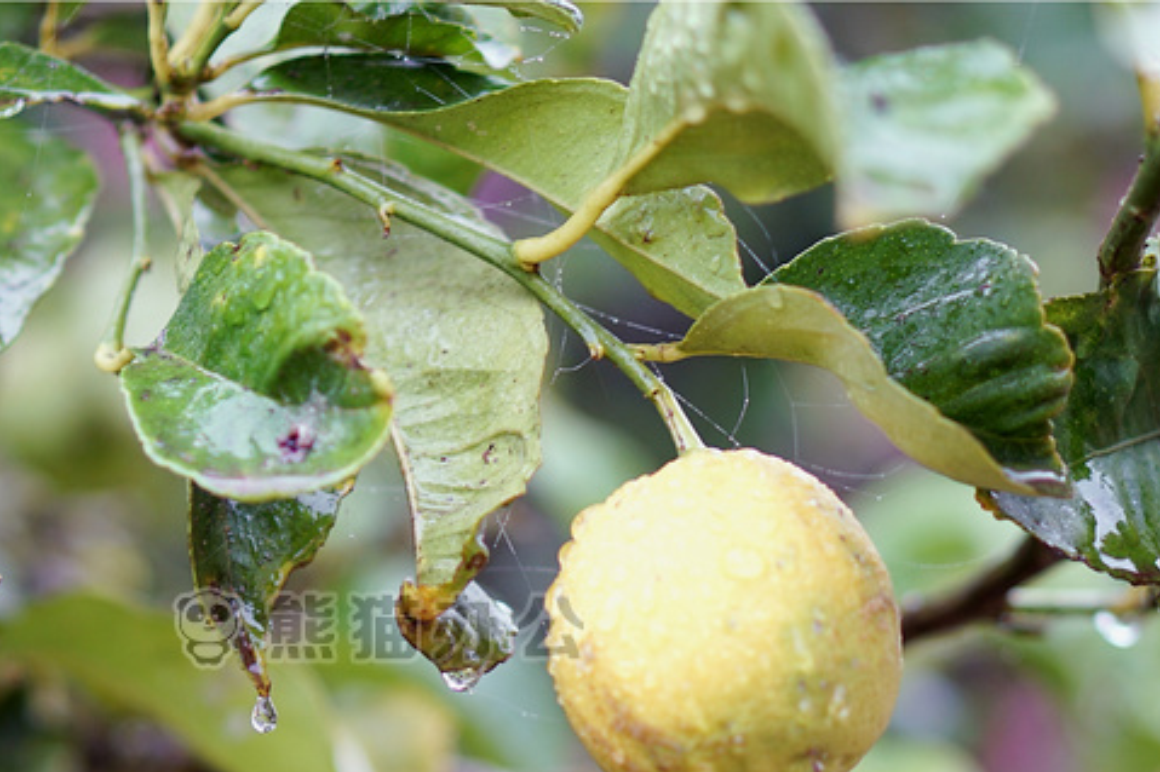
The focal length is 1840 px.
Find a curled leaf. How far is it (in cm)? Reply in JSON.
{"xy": [260, 378], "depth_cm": 29.5}
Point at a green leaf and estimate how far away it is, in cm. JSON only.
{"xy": [541, 158], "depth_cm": 33.1}
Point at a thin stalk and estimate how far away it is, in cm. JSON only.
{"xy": [468, 245], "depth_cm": 32.2}
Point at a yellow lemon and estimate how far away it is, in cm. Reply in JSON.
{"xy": [722, 640], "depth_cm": 28.9}
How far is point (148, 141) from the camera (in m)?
0.365
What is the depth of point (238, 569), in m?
0.316
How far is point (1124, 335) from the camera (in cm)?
33.7
